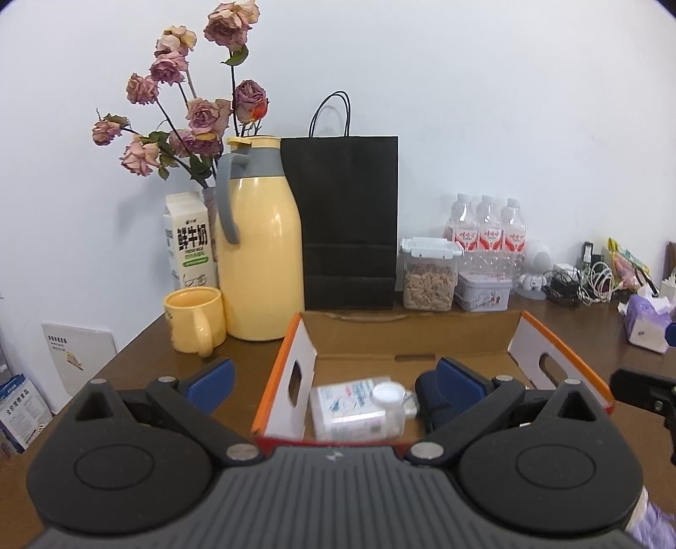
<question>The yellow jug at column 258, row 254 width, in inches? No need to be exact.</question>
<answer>Approximately 5 in.</answer>
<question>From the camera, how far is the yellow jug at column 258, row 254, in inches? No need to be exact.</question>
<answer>Approximately 18 in.</answer>
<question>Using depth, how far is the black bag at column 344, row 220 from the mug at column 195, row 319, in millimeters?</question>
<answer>Approximately 316 mm.</answer>
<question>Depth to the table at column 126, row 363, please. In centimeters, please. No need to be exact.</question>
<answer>Approximately 39 cm.</answer>
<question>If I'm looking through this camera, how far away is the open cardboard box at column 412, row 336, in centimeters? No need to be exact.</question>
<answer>Approximately 42 cm.</answer>
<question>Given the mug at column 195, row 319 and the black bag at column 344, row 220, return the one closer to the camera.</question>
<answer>The mug.</answer>
